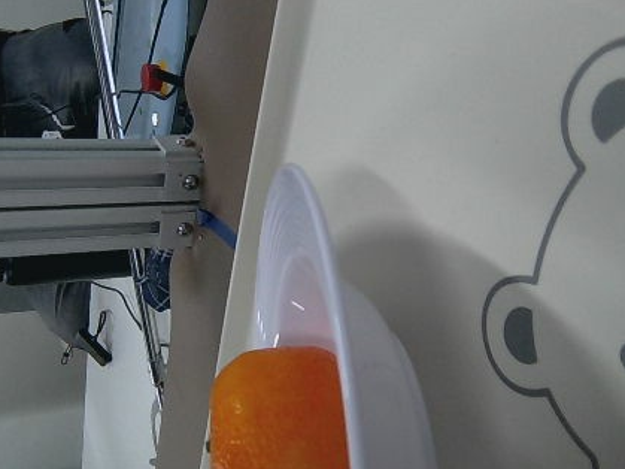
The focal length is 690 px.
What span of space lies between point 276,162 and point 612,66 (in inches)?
7.30

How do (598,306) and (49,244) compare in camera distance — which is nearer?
(598,306)

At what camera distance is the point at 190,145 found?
0.430 m

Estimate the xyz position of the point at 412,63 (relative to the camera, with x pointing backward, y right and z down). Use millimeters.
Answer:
(-244, 35, -60)

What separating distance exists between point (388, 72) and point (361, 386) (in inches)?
5.26

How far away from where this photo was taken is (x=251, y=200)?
0.347 metres

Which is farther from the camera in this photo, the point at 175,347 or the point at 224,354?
the point at 175,347

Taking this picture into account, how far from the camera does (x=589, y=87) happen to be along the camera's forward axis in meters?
0.181

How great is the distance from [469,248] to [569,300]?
42mm

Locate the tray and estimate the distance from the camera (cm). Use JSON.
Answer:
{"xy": [498, 96], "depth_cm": 20.9}

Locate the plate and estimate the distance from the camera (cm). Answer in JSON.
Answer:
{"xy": [387, 410], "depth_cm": 16.7}

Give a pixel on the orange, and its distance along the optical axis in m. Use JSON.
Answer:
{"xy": [278, 439], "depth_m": 0.200}

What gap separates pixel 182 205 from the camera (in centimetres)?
43.4

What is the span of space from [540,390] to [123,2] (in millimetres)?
790

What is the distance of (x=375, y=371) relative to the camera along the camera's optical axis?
0.564 ft

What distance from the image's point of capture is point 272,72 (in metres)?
0.318

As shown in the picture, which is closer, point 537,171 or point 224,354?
point 537,171

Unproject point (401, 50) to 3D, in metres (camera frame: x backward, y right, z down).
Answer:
(-0.249, 0.032, -0.066)

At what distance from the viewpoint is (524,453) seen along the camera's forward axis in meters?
0.206

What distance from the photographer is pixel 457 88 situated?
0.736 feet
